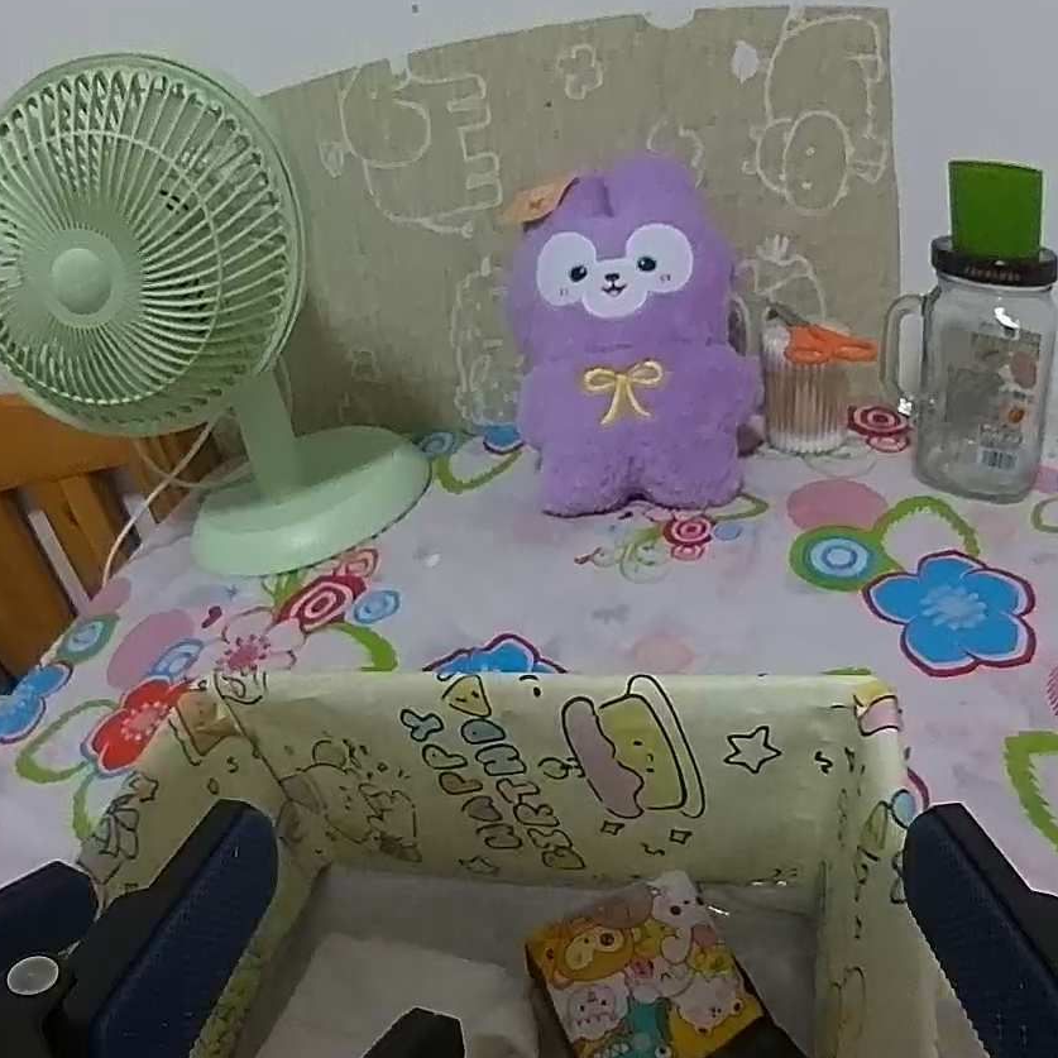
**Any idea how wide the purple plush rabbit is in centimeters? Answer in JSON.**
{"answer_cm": 12.0}

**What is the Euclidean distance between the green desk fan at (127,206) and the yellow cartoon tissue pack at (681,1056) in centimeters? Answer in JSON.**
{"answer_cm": 39.8}

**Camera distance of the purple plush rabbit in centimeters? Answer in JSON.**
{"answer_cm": 41.0}

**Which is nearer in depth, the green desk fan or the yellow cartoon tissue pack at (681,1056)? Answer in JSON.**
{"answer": "yellow cartoon tissue pack"}

